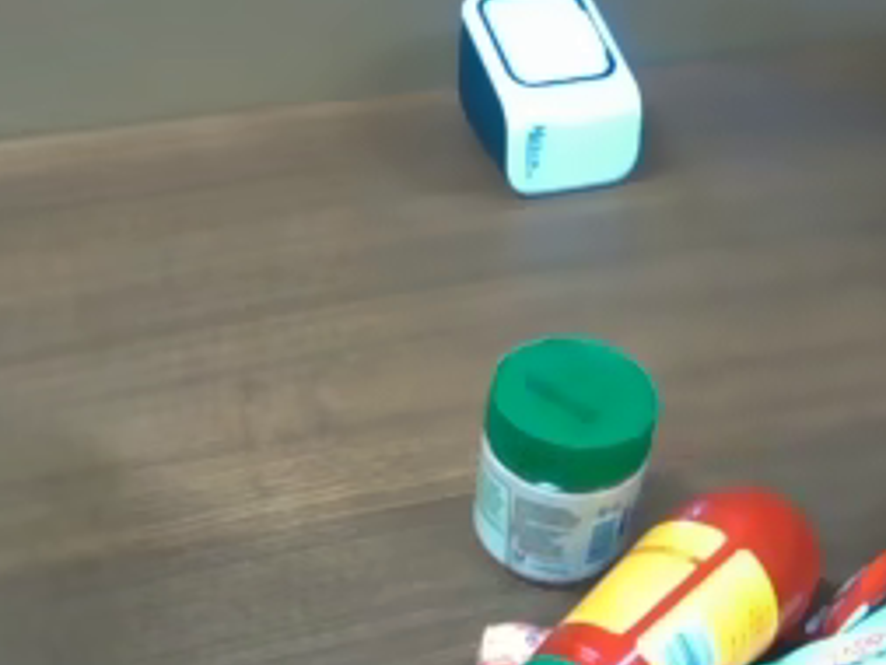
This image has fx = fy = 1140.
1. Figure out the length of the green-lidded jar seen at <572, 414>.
10.2 cm, roughly.
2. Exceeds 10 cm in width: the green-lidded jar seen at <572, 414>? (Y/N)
N
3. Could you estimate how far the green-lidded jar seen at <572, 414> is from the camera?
The depth is 43.8 cm.
